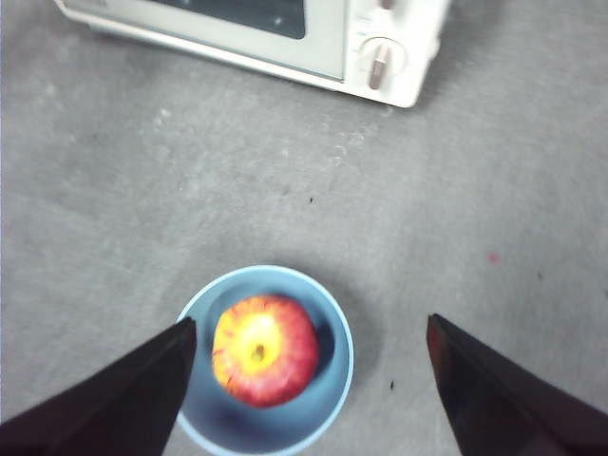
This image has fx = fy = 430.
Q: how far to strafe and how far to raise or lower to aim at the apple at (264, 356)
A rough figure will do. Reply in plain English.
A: Shift 0.03m to the left and 0.10m down.
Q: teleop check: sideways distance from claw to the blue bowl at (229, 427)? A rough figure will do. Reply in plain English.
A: Looks like 0.05m to the left.
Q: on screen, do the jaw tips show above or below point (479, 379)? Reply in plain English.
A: The jaw tips appear above point (479, 379) in the image.
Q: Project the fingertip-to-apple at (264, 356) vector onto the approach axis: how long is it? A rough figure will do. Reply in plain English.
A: 0.11m more.
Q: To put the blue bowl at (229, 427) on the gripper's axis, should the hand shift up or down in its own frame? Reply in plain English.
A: You'd move down.
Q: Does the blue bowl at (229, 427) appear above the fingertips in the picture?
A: No.
